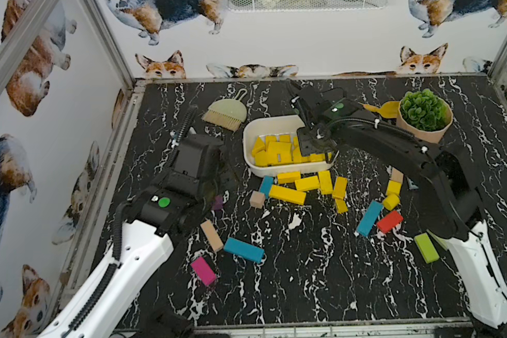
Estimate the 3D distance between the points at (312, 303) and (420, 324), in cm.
22.6
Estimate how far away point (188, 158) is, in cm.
57.1
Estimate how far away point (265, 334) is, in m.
0.79
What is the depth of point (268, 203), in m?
0.97
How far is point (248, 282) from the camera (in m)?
0.84
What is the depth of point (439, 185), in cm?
56.5
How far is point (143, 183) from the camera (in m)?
1.01
